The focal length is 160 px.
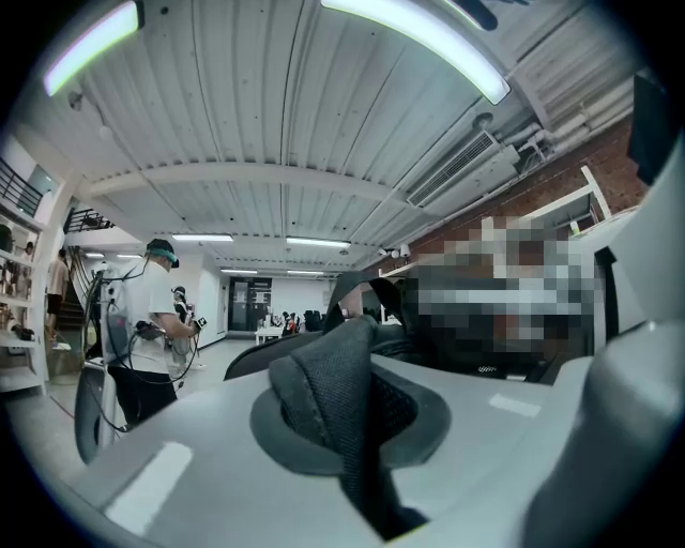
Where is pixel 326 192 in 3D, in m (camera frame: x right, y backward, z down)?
(-0.204, -2.158, -1.167)

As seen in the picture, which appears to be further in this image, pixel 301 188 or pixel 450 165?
pixel 301 188

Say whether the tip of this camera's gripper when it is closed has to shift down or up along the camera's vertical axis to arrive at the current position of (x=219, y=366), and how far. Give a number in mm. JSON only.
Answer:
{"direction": "down", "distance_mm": 1897}

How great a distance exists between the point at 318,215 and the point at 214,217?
1962mm

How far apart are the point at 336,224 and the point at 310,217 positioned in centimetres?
53.1

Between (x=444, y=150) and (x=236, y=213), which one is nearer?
(x=444, y=150)

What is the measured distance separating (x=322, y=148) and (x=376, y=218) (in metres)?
1.693

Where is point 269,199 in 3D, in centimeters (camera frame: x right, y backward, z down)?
(-110.1, -222.6, -113.4)

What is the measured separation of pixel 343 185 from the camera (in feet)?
6.019

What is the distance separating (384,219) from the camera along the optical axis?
9.570 feet

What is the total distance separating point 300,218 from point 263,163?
1.304 metres

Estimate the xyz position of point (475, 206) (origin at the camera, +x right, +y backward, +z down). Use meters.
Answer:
(1.776, -1.678, -0.895)

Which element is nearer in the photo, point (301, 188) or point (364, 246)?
point (301, 188)

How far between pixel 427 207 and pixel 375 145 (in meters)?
1.076

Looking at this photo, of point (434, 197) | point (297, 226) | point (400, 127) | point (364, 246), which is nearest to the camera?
point (400, 127)

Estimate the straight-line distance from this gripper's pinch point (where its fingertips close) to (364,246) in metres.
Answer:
4.141

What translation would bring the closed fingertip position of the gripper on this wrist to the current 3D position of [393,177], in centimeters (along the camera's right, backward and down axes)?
(67.0, -175.9, -131.3)

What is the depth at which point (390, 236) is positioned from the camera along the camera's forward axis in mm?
3595

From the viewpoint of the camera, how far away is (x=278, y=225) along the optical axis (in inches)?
117.95

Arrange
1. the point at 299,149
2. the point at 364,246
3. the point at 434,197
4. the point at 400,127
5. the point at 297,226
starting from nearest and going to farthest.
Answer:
the point at 400,127
the point at 299,149
the point at 434,197
the point at 297,226
the point at 364,246

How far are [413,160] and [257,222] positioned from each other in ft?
9.054

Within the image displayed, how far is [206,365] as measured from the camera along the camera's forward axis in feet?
8.286

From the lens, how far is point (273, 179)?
1.602 meters

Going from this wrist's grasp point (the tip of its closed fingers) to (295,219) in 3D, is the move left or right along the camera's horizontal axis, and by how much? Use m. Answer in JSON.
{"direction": "left", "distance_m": 0.843}

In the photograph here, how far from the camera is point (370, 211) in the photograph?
264.9 centimetres

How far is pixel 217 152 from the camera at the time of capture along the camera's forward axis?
4.169 ft

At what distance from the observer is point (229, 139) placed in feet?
3.823
